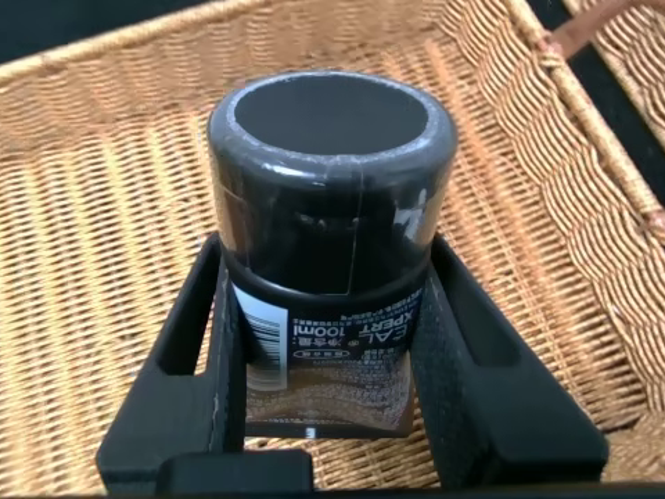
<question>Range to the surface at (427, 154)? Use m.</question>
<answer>about 0.08 m</answer>
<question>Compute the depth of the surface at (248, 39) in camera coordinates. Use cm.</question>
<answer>about 28 cm</answer>
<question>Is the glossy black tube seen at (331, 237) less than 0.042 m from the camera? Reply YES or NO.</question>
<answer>NO</answer>
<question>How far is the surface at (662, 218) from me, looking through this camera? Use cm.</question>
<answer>about 22 cm</answer>
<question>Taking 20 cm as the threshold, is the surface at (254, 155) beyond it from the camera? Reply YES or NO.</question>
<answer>NO</answer>
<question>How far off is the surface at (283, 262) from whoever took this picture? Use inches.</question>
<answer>about 3 in</answer>
